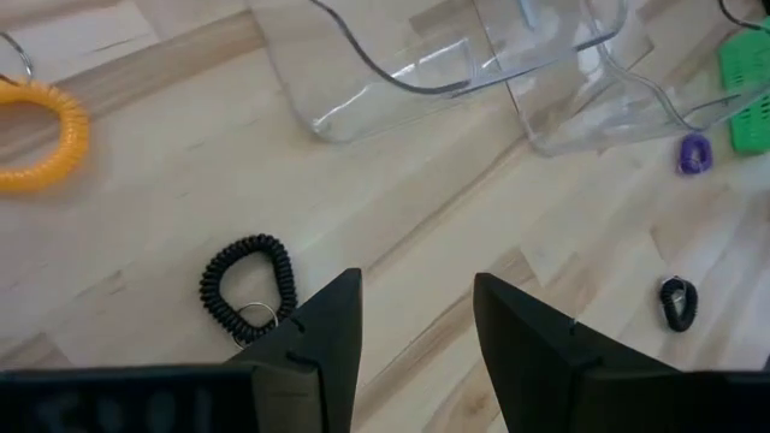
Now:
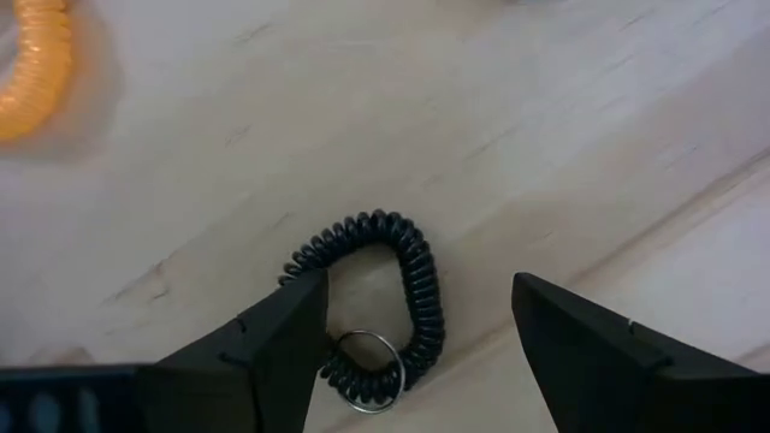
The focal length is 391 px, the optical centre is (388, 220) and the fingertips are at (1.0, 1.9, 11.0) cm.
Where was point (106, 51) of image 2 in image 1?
[108, 146]
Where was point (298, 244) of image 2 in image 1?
[214, 253]
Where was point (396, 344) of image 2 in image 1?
[273, 310]
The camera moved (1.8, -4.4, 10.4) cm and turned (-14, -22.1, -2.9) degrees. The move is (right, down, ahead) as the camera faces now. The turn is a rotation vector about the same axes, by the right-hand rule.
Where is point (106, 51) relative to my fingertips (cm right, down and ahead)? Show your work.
Same point in image 1: (108, 146)
Lens distortion: small
Without the rotation = (108, 146) rotated by (14, 22.1, 2.9) degrees = (288, 52)
Parallax in x = 288 - 106 = 182 px
Pixels from centre = 288 - 388 = -100 px
Depth = (focal length * move right - pixels from centre * move ahead) / parallax = (391 * 1.8 - (-100) * 10.4) / 182 = (703.8 - (-1040)) / 182 = 1743.8 / 182 = 9.6 cm
Right of the camera = (x - centre x) * depth / focal length = (106 - 388) * 9.6 / 391 = -6.9 cm
Down from the camera = (y - centre y) * depth / focal length = (51 - 220) * 9.6 / 391 = -4.1 cm
From the fingertips = (right, down, depth) - fingertips = (-6.9, -4.1, 9.6) - (1.0, 1.9, 11.0) = (-7.9, -6.0, -1.4) cm
Between the fingers? no
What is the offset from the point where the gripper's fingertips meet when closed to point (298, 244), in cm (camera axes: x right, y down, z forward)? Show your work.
Same point in image 1: (214, 253)
Lens distortion: small
Without the rotation = (214, 253) rotated by (14, 22.1, 2.9) degrees = (376, 152)
Parallax in y = 152 - 244 = -92 px
Pixels from centre = 152 - 220 = -68 px
Depth = (focal length * move down - pixels from centre * move ahead) / parallax = (391 * (-4.4) - (-68) * 10.4) / (-92) = (-1720.4 - (-707.2)) / (-92) = -1013.2 / (-92) = 11.0 cm
Right of the camera = (x - centre x) * depth / focal length = (298 - 388) * 11.0 / 391 = -2.5 cm
Down from the camera = (y - centre y) * depth / focal length = (244 - 220) * 11.0 / 391 = 0.7 cm
From the fingertips = (right, down, depth) - fingertips = (-2.5, 0.7, 11.0) - (1.0, 1.9, 11.0) = (-3.5, -1.2, 0.0) cm
Between the fingers? maybe
